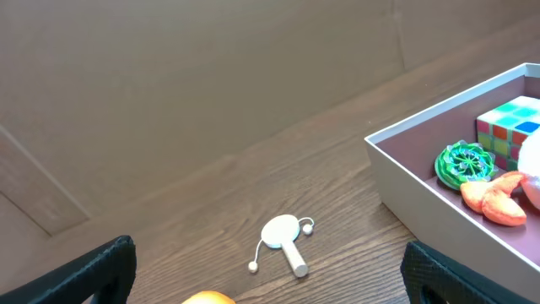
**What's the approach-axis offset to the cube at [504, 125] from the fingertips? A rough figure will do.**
19 cm.

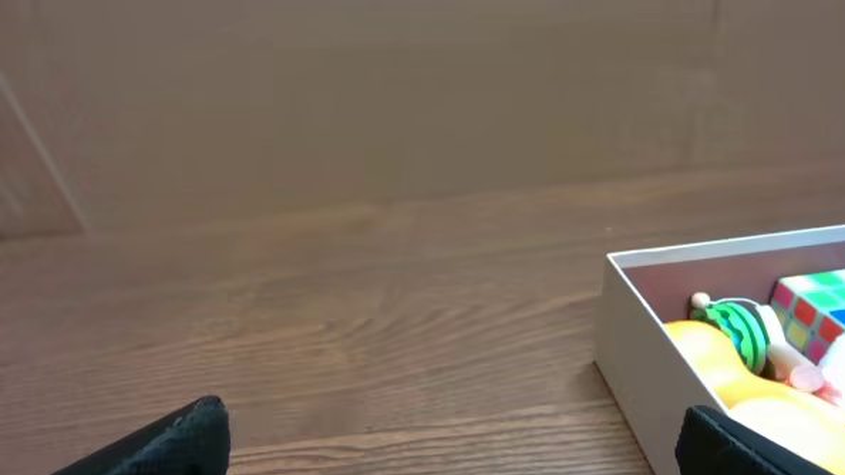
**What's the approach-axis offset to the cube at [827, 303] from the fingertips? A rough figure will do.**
18 cm.

